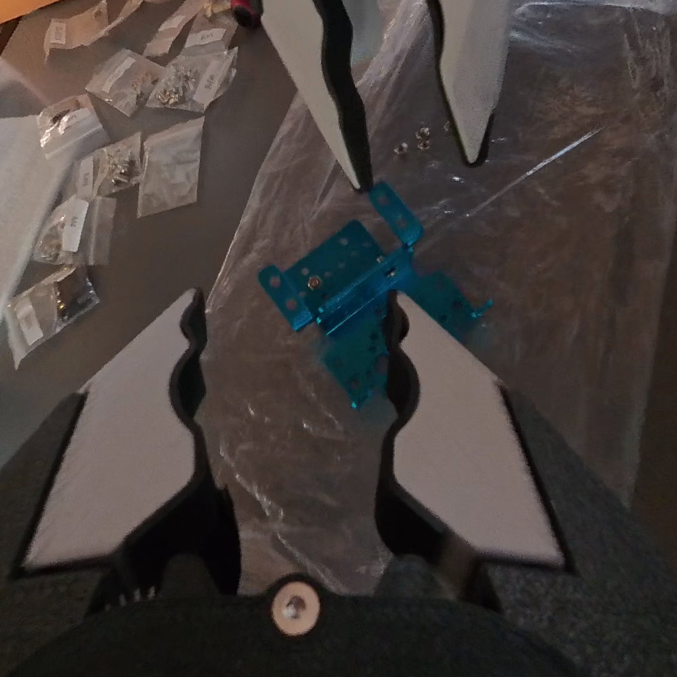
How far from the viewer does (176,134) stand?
0.792 ft

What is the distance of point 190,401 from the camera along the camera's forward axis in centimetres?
10.0

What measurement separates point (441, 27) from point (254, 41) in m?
0.187

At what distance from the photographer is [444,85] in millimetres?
120

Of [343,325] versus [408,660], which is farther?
[343,325]

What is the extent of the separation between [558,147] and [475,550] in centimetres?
17.6

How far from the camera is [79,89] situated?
28.4 cm

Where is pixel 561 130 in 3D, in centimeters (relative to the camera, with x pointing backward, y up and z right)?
(-18.5, 8.7, 9.1)

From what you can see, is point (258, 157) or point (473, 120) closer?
point (473, 120)

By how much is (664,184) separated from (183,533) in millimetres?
197

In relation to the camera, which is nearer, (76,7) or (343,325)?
(343,325)

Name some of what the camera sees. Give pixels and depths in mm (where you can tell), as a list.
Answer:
- clear plastic bag [591, 210]
- pink cylinder [245, 10]
- blue perforated metal bracket assembly [349, 292]: 151 mm

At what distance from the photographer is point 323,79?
0.135 meters

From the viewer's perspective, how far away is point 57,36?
301 mm

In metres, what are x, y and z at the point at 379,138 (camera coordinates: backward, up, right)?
(-0.206, 0.097, 0.018)

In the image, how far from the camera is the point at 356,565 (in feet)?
0.493

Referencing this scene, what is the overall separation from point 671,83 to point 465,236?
99 mm

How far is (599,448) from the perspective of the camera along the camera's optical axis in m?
0.146
